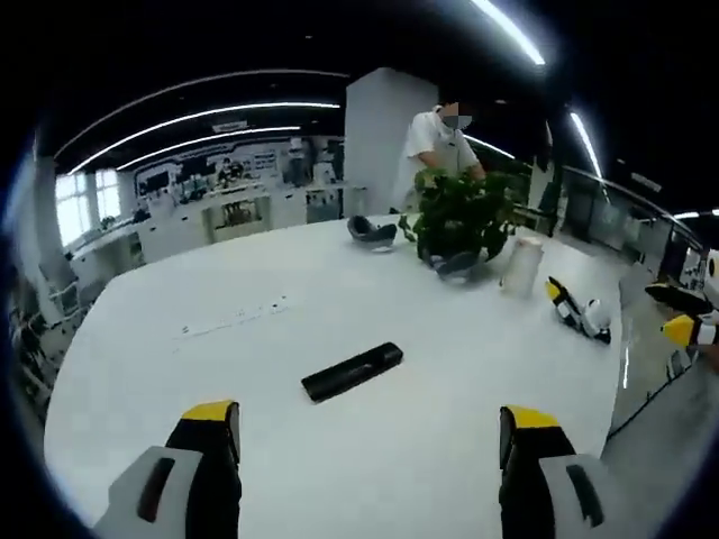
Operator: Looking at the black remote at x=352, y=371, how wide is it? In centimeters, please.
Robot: About 3.7 centimeters across.
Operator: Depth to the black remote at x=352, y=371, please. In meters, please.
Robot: 0.301 meters.
